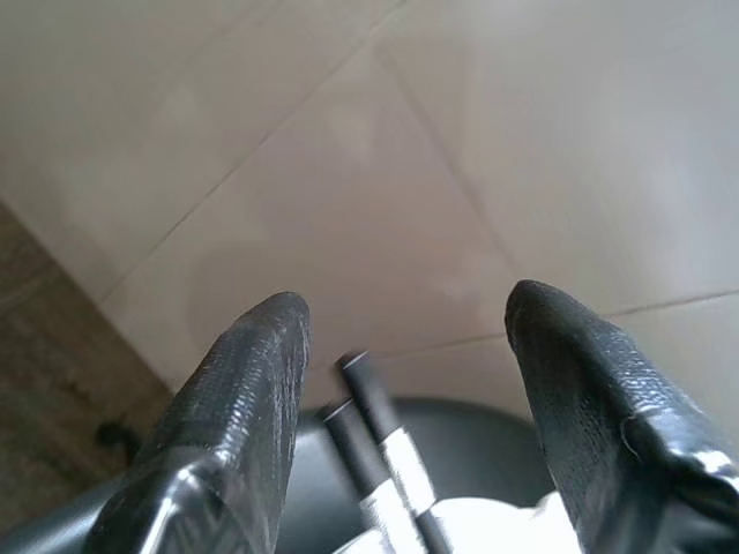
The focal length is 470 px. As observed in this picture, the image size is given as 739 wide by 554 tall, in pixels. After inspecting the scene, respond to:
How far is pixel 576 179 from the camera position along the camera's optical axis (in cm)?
22.7

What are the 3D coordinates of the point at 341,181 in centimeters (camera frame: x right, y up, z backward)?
(-1.9, 6.2, -31.3)

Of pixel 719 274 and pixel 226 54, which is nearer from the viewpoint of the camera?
pixel 719 274

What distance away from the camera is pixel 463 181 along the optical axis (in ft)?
0.863

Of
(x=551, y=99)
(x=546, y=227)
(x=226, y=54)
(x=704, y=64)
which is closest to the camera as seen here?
(x=704, y=64)

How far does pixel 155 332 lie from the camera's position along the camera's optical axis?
0.767 metres

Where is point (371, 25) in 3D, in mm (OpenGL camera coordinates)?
(1, 128, -239)

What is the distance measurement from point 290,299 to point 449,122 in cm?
18.2

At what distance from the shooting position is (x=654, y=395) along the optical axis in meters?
0.060

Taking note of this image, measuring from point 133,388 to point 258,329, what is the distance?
2.861 feet

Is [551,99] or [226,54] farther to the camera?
[226,54]

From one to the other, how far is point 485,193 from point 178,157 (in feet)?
0.906

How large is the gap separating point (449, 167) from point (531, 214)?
0.169 ft

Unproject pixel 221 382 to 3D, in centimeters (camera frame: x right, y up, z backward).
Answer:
(-2.0, -1.5, -6.4)

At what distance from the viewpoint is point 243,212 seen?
1.307ft

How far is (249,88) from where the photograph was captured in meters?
0.309

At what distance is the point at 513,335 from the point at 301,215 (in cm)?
27.7

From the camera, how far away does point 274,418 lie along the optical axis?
0.070m

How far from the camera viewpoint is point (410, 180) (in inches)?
11.10

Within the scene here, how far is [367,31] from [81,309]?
2.607 ft

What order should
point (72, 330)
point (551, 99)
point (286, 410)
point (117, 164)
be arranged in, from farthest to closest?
point (72, 330), point (117, 164), point (551, 99), point (286, 410)

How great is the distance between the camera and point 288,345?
0.080 metres

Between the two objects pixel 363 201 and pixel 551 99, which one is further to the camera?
pixel 363 201
